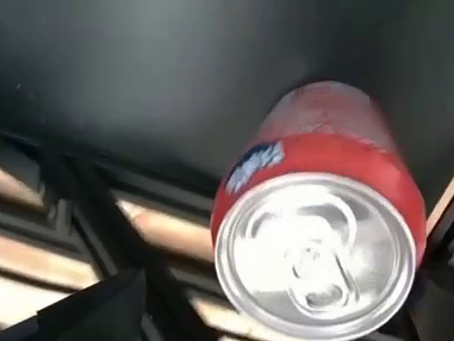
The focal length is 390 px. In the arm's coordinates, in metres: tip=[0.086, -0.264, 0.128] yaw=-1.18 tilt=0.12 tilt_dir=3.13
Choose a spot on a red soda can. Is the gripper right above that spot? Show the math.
Red soda can: at (317, 245)
Where the gripper would land: (275, 284)
Gap right in the image ≈ 0.009 m
Gap up in the image ≈ 0.017 m
Image right, in the arm's axes = (cos(yaw), sin(yaw)) = (cos(-1.18), sin(-1.18)) = (0.381, -0.925)
Image up, in the arm's axes = (-sin(yaw), cos(yaw)) = (0.925, 0.381)
Move = gap right * image right + gap up * image up = 0.009 * (0.381, -0.925) + 0.017 * (0.925, 0.381) = (0.019, -0.002) m
Target = tip + move = (0.086, -0.264) + (0.019, -0.002) = (0.105, -0.266) m
Distance to move = sqrt(0.019^2 + (-0.002)^2) = 0.019 m
Lined up (within 0.02 m)? 0.019 < 0.02, so yes
